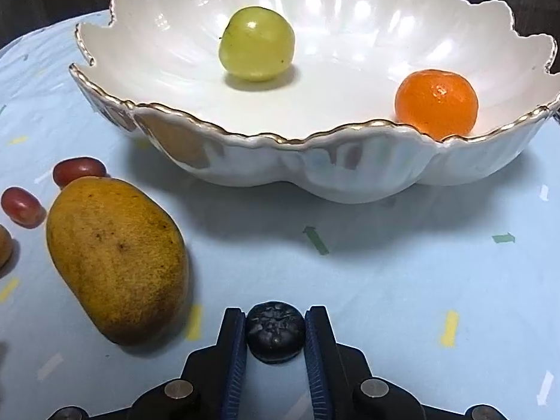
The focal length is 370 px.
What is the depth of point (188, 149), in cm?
11.9
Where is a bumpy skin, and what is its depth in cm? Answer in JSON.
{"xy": [276, 332], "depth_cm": 11.6}
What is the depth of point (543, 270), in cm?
13.6
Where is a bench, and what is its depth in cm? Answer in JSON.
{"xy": [389, 277], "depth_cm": 14.2}
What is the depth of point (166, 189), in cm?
17.7
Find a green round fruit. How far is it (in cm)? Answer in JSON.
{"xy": [257, 44], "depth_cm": 19.6}
